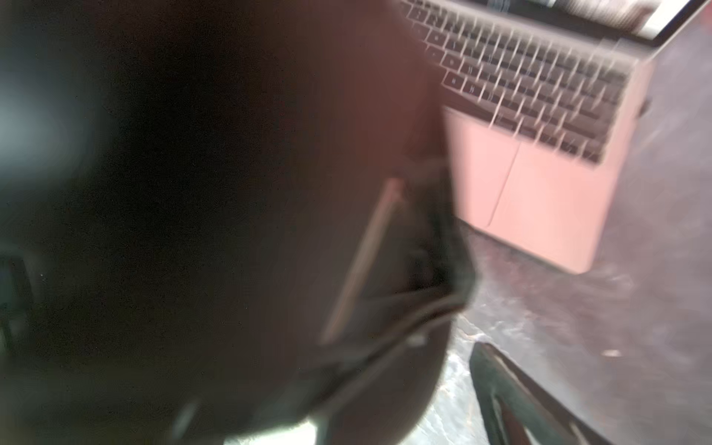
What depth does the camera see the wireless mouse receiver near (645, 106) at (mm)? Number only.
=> 243
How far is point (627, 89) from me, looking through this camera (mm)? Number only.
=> 240
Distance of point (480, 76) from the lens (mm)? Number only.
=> 257
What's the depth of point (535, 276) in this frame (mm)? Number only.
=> 223
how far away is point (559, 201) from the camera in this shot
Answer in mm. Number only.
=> 228
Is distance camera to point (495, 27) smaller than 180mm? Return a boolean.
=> false
